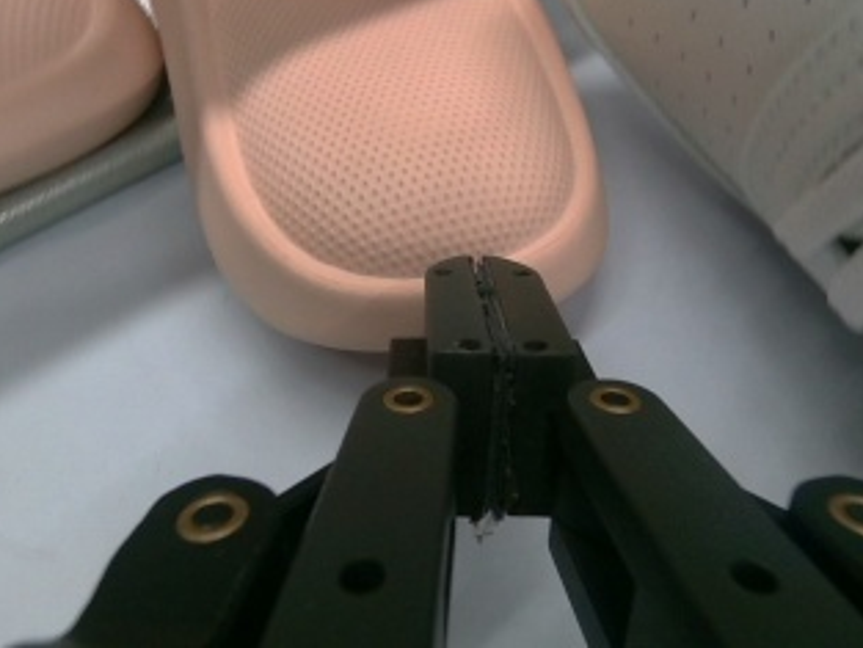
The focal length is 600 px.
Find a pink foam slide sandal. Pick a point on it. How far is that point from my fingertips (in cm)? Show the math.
Where the fingertips would meet: at (492, 351), depth ≈ 11.2 cm
Pink foam slide sandal: at (387, 153), depth ≈ 12.3 cm
Forward = object depth − fingertip depth = 12.3 − 11.2 = 1.1 cm
Right of the fingertips ≈ -2.1 cm
Down from the fingertips ≈ -4.0 cm
Total distance = √(forward² + right² + down²) = √(1.1² + (-2.1)² + (-4.0)²) = 4.6 cm
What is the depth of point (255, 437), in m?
0.12
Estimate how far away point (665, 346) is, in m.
0.14
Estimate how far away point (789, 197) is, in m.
0.11
